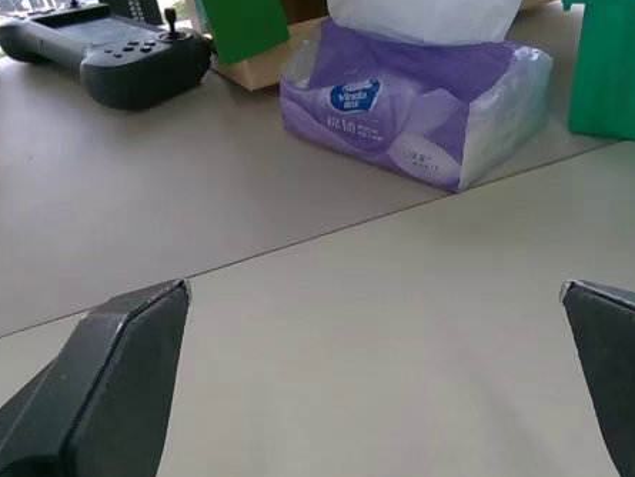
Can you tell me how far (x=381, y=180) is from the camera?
305 millimetres

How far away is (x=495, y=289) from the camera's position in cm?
22.8

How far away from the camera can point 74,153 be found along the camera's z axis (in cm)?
39.4

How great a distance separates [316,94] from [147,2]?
0.417 metres

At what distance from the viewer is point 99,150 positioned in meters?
0.391

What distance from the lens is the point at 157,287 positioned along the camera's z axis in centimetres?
10.0

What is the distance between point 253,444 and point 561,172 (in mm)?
208

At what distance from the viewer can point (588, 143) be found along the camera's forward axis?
1.008 feet

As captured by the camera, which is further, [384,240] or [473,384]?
[384,240]

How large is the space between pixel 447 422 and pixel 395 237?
105 mm

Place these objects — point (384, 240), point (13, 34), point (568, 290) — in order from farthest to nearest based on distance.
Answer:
point (13, 34), point (384, 240), point (568, 290)

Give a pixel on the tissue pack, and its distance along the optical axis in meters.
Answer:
(410,119), 0.283 meters

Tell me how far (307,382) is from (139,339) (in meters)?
0.132

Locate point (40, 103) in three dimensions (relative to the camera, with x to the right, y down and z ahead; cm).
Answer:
(-23.0, -11.2, 47.9)

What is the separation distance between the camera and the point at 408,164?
293 mm

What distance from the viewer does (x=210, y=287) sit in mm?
257

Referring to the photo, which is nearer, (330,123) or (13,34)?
(330,123)

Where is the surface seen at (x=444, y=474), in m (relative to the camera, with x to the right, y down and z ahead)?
(0.038, 0.072, 0.165)
